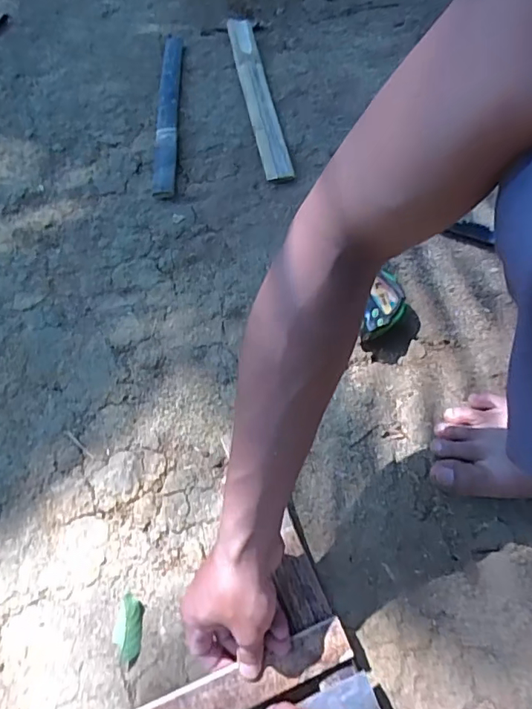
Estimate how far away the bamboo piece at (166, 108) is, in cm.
75.8
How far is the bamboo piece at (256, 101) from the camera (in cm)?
77.9
